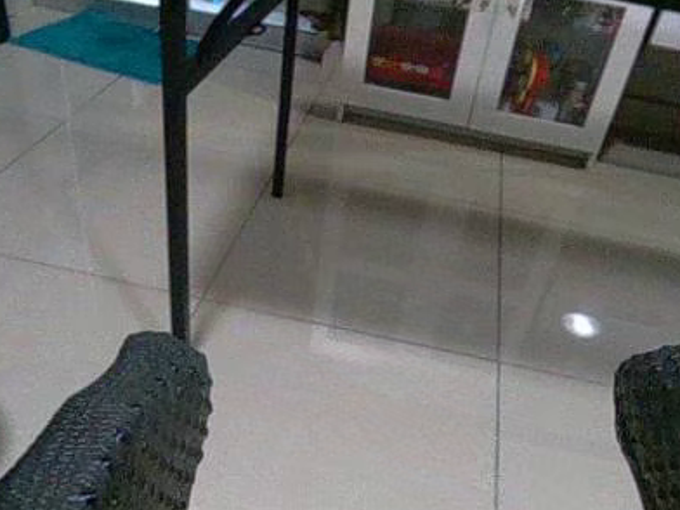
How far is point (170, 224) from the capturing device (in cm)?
96.4

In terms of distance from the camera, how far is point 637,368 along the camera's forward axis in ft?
0.328

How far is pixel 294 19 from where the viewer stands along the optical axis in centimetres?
131.6

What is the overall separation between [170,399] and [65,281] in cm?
125.0

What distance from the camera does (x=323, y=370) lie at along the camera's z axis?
115.3 cm

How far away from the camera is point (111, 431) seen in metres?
0.071

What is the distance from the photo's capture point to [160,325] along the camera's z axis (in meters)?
1.191

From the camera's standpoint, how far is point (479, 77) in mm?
1746

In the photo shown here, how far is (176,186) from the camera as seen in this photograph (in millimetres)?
936

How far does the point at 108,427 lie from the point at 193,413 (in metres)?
0.023

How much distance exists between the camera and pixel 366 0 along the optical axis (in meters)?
1.706

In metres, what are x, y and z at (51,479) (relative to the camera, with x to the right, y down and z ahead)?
(-0.026, 0.021, 0.064)

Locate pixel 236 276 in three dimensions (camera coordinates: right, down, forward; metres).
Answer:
(-0.189, 0.042, 1.319)

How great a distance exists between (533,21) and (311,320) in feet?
3.010

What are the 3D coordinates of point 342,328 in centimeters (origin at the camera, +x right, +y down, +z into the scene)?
(0.7, 13.1, 123.9)
